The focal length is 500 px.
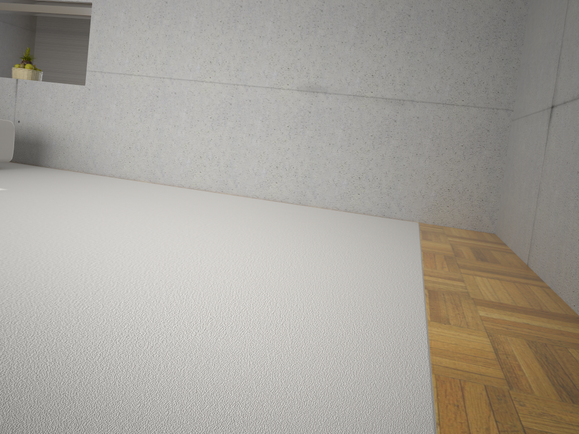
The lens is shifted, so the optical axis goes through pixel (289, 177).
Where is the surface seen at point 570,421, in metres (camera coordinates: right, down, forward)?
(0.76, 0.66, 1.36)

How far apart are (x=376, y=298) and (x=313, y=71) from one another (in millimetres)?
3318

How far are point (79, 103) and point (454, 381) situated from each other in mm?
5437

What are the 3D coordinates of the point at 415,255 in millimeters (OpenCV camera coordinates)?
(846, 523, 3345)

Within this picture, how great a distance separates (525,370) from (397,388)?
0.53m

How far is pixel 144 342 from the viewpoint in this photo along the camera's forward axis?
153cm

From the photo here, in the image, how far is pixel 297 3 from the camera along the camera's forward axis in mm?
5164

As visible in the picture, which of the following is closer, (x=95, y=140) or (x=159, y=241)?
(x=159, y=241)

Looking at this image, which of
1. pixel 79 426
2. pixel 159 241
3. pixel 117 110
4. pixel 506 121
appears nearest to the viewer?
pixel 79 426

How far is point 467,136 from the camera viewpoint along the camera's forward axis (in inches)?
190

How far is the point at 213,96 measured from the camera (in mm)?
5430

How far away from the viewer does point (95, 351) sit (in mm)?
1438

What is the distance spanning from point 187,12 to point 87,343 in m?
4.62

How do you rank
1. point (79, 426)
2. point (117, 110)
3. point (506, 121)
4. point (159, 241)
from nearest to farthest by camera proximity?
1. point (79, 426)
2. point (159, 241)
3. point (506, 121)
4. point (117, 110)

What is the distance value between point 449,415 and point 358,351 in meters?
0.39

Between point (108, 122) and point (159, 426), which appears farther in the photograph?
point (108, 122)

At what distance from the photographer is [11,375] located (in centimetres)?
126

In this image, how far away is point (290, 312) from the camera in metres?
1.95

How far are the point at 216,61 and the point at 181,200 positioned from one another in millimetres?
1704

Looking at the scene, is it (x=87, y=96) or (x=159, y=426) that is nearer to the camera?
(x=159, y=426)

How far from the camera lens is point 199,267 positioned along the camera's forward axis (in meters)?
2.43

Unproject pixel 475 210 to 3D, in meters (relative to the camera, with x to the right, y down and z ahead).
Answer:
(1.80, 0.32, 4.84)

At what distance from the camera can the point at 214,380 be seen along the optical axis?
135 centimetres
